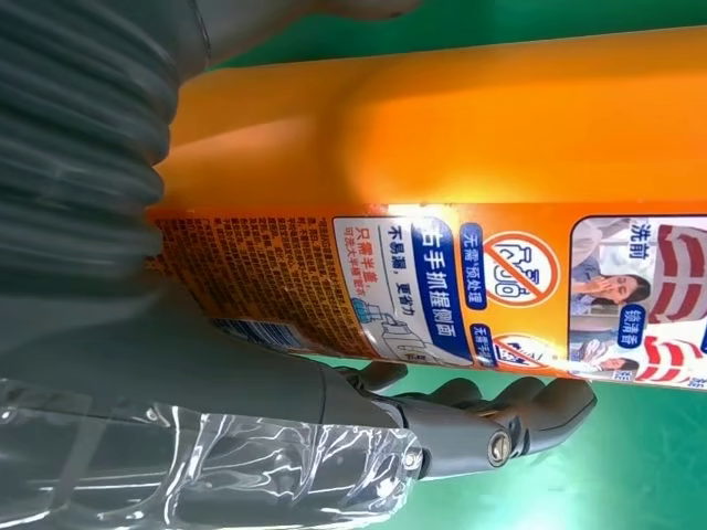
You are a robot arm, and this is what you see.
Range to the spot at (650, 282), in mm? Estimated at 89 millimeters.
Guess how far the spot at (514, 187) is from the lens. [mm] Its depth is about 92 millimeters.
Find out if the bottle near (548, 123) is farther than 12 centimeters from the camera No
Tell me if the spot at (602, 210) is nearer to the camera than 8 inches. Yes
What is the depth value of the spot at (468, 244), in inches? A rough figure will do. 4 inches from the camera.
